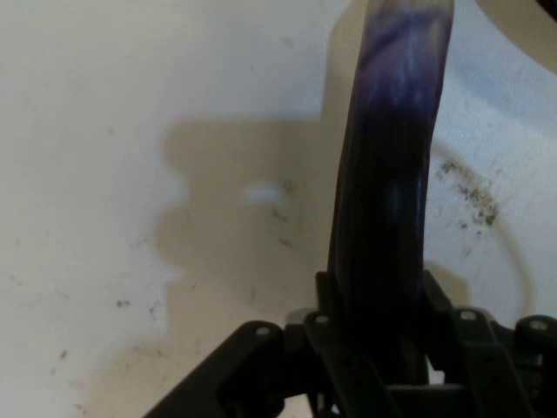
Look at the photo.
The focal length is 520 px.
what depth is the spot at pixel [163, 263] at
256 millimetres
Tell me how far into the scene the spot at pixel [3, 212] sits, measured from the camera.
260 millimetres
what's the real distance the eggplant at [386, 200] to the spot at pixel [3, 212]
196 millimetres
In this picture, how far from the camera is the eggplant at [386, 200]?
160 millimetres
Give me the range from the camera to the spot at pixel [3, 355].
272 millimetres
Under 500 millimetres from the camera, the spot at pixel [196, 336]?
yes
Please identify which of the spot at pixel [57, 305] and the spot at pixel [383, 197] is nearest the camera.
the spot at pixel [383, 197]
